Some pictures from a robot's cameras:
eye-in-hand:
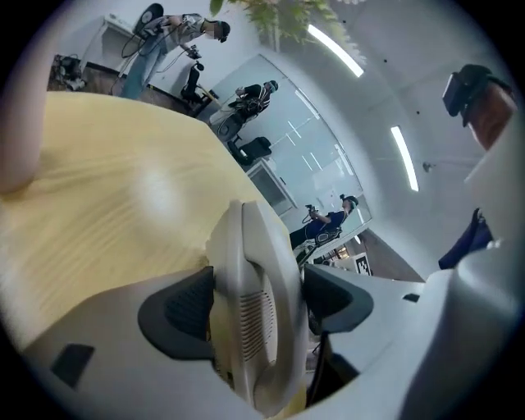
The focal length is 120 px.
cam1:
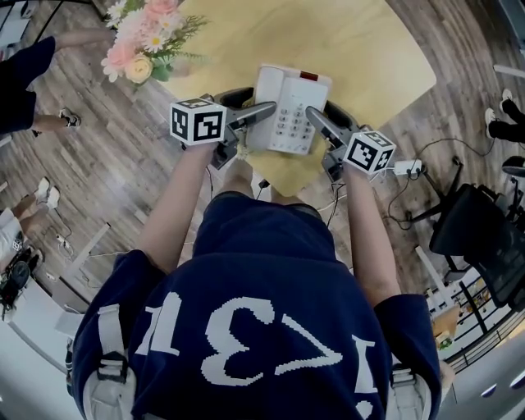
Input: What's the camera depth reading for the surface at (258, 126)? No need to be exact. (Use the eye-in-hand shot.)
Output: roughly 2.9 m
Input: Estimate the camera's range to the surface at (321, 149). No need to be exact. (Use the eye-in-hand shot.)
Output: roughly 2.8 m
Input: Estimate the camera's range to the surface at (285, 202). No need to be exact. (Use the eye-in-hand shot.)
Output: roughly 3.0 m
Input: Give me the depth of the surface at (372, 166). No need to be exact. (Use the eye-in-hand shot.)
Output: roughly 2.8 m
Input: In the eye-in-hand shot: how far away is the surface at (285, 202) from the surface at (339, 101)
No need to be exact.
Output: roughly 3.1 m
